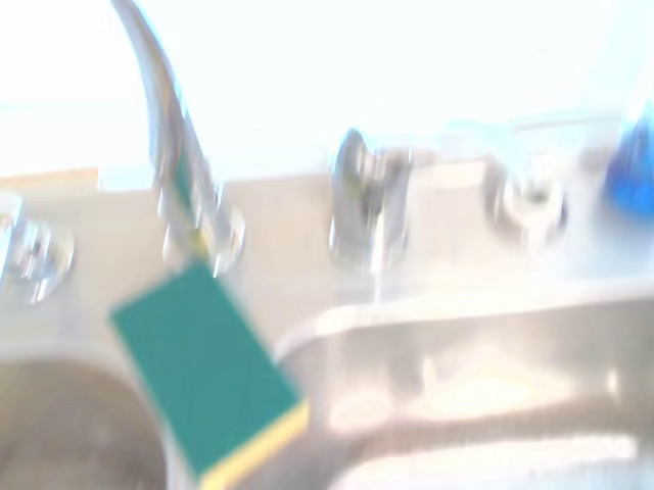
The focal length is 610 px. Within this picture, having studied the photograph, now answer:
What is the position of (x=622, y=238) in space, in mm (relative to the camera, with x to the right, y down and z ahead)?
(176, -6, 379)

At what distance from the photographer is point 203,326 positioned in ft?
1.046

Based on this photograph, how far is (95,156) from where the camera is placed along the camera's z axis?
0.539m

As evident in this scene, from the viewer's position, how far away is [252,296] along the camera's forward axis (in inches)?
14.18

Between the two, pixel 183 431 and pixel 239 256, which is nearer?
pixel 183 431

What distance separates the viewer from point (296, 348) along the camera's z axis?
0.334 metres

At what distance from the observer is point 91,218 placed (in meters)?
0.393

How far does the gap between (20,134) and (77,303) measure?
0.238 meters

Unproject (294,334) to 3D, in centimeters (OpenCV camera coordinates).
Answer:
(-2.3, 4.8, 34.2)

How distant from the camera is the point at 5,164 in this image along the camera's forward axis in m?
0.525

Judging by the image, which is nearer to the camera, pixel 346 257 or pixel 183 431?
pixel 183 431

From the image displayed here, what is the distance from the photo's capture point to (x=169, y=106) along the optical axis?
291mm

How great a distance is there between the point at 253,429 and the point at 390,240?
14.0cm

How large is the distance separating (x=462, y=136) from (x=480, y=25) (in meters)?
0.141

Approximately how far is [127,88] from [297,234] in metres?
0.230

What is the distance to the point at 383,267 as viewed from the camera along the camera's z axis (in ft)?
1.209

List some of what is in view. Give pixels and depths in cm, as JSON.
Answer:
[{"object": "spout", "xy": [169, 143], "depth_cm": 30.4}, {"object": "green sponge", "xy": [209, 369], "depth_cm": 30.3}]
